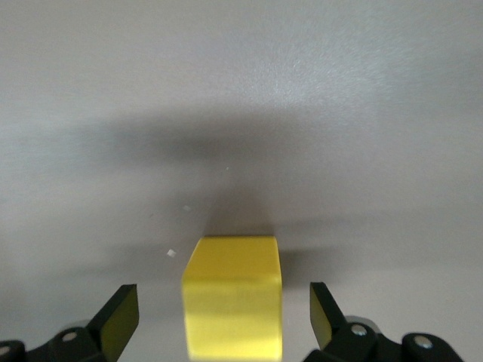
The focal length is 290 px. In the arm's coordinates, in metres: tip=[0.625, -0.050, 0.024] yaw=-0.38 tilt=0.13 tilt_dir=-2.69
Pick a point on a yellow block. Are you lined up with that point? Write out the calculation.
Yellow block: pixel (232, 277)
Going straight down, the gripper lands at: (224, 288)
Error right in the picture ≈ 0.006 m
Error up in the picture ≈ 0.015 m
Picture right, in the arm's axes = (cos(yaw), sin(yaw)) = (cos(-0.38), sin(-0.38)) = (0.929, -0.371)
Picture up, in the arm's axes = (-sin(yaw), cos(yaw)) = (0.371, 0.929)
Move = error right × picture right + error up × picture up = 0.006 × (0.929, -0.371) + 0.015 × (0.371, 0.929) = (0.011, 0.012) m
New position = tip + move = (0.625, -0.050) + (0.011, 0.012) = (0.636, -0.038) m
Length of the move = √(0.011² + 0.012²) = 0.016 m
Lined up (within 0.02 m)? 0.016 < 0.02, so yes
